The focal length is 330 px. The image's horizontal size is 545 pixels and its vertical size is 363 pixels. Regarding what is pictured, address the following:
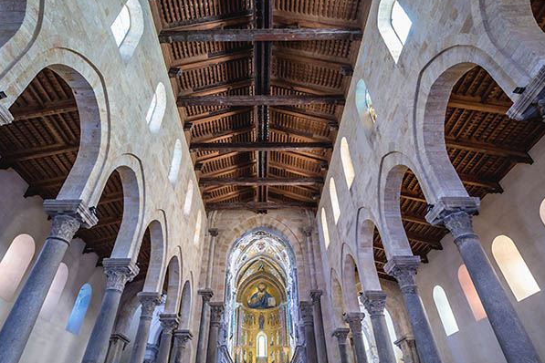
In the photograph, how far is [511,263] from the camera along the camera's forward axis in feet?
33.2

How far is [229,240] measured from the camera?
17.3m

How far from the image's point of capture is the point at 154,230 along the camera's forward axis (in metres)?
9.81

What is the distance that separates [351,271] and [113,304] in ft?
27.2

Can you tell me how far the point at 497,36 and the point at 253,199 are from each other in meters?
15.7

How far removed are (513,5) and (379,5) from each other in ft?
15.1

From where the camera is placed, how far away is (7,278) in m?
9.62

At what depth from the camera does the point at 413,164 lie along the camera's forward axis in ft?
22.0

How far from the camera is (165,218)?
33.7 feet

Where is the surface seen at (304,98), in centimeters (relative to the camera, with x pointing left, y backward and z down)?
(-110, -1165, -286)

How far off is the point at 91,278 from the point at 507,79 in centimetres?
1555

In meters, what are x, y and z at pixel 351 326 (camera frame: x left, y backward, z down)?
(-2.67, -11.38, 4.94)

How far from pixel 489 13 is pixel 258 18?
6.91 meters

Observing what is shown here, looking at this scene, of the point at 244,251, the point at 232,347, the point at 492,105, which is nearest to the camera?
the point at 492,105

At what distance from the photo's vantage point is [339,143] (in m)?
12.8

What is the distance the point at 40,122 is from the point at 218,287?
1042 centimetres

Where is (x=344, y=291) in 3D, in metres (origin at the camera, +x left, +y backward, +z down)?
(-2.61, -12.13, 4.00)

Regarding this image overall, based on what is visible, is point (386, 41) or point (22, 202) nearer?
point (386, 41)

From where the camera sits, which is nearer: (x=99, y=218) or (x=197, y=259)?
(x=99, y=218)

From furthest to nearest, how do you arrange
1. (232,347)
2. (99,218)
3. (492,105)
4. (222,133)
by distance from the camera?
(232,347) > (222,133) > (99,218) > (492,105)

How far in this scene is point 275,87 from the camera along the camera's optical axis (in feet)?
43.8

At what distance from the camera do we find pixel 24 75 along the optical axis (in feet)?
14.5

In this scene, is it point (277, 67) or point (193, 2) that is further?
point (277, 67)
